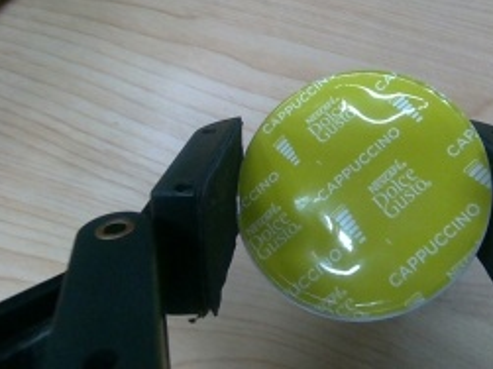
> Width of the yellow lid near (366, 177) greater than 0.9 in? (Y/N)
Y
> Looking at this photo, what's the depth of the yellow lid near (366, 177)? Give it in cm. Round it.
Approximately 8 cm
